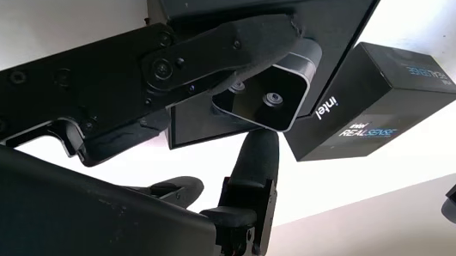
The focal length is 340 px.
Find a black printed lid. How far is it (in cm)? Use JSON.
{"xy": [371, 99], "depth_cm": 21.0}
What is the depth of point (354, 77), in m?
0.219
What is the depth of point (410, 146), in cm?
47.0
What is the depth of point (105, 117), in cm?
8.2
